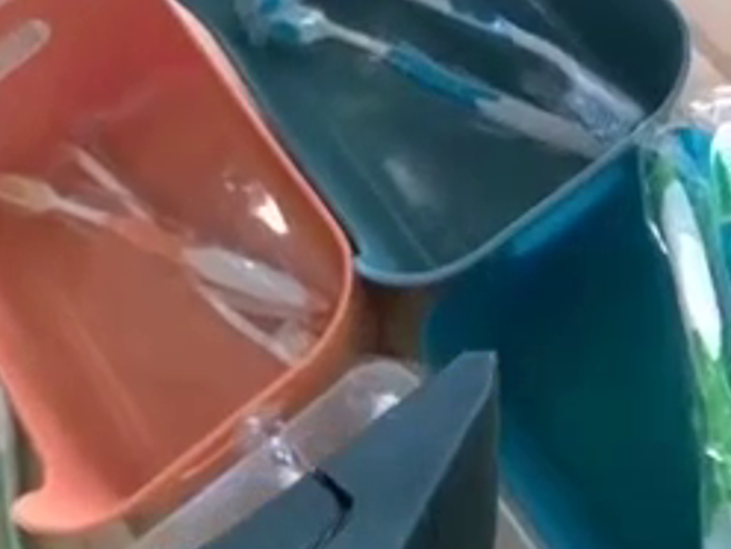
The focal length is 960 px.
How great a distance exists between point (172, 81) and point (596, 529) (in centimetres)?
27.2

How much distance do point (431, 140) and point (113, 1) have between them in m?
0.143

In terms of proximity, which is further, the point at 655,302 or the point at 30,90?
the point at 30,90

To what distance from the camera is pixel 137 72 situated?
45.4 cm

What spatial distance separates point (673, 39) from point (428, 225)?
5.22 inches

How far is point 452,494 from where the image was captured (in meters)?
0.077

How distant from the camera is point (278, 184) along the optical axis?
425 mm

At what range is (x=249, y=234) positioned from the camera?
42.0cm

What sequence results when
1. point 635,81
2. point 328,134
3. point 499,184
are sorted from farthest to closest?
1. point 328,134
2. point 499,184
3. point 635,81

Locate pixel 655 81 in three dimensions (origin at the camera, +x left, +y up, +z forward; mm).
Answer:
(-108, 72, 341)

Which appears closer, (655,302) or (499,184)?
(655,302)

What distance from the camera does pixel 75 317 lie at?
1.457 feet

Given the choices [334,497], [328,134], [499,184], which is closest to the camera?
[334,497]

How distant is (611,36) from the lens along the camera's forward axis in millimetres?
375

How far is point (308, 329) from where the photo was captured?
0.382 m

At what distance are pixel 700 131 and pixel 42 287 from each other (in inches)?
11.53

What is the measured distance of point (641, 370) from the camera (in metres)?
0.365

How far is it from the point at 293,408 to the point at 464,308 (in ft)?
0.221

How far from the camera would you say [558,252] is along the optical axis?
0.347 m

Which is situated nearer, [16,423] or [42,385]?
[42,385]

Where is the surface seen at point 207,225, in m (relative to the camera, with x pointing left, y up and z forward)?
(0.064, 0.021, 0.423)

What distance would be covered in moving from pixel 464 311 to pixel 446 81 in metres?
0.119

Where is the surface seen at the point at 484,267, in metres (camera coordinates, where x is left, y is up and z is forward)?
(-0.041, 0.003, 0.326)
